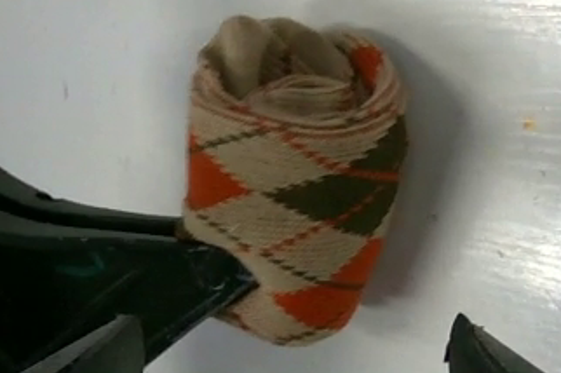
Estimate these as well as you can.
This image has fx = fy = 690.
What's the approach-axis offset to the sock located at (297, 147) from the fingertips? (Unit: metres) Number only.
0.054
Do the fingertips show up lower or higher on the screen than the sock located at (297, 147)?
lower
